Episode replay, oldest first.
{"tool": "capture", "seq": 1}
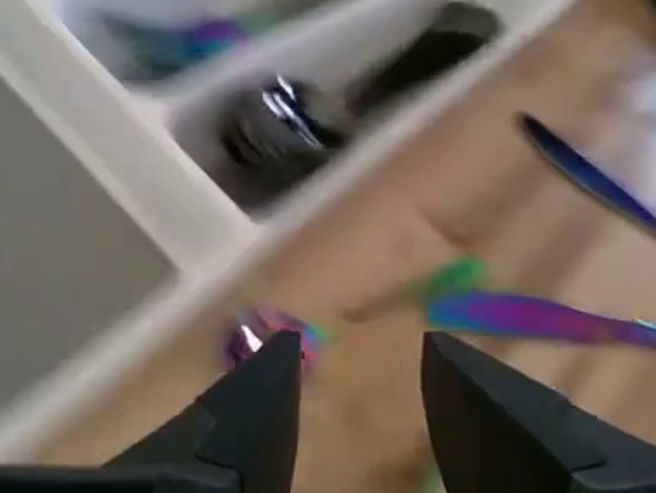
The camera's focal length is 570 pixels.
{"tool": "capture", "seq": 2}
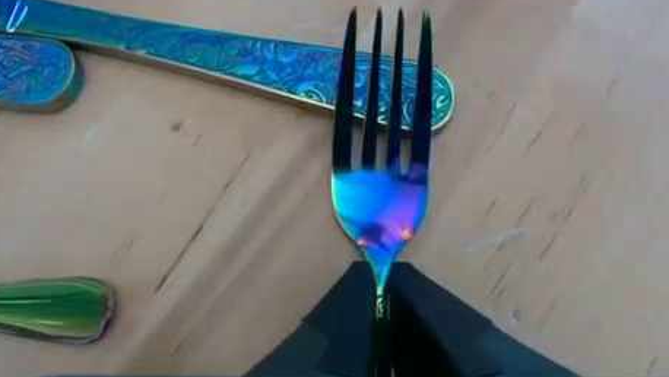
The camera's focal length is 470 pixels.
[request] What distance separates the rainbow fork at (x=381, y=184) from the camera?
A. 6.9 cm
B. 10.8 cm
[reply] B.
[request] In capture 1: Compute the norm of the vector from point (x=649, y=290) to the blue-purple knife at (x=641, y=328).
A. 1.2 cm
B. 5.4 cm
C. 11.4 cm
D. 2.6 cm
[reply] D.
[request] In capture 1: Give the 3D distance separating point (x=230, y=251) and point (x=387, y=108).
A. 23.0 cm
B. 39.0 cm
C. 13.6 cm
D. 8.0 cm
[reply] C.
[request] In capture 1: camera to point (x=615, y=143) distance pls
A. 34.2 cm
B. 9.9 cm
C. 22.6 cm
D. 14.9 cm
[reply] A.
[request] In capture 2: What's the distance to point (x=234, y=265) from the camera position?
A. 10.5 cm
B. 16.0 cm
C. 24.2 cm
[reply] A.
